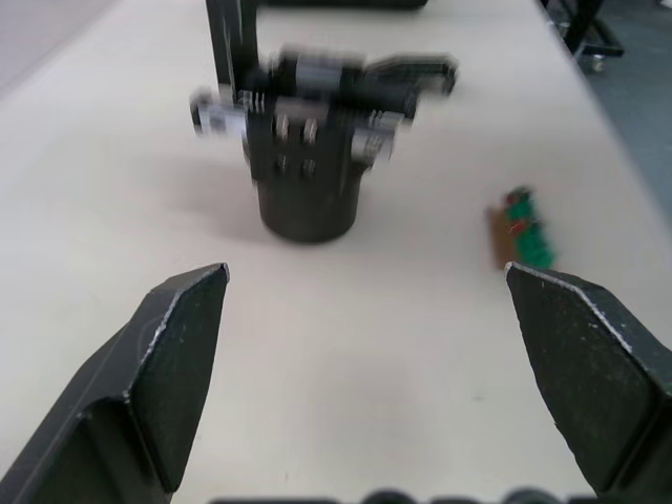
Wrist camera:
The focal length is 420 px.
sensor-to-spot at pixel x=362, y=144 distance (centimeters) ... 15.2
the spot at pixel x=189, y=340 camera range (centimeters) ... 7.6
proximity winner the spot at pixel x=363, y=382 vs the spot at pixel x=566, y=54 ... spot at pixel x=363, y=382
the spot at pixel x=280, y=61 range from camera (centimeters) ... 16.1
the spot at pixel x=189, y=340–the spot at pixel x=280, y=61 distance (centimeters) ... 12.4
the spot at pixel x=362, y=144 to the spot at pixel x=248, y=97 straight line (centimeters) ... 4.5
